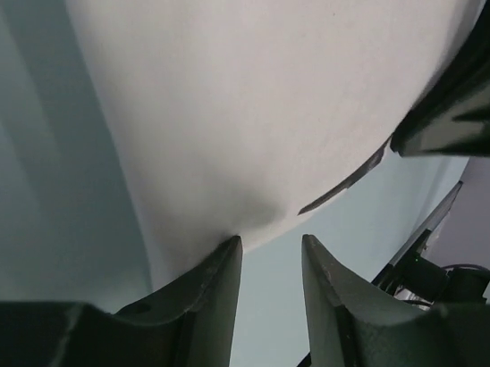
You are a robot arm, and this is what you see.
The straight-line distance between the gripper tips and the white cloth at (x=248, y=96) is 66 millimeters.
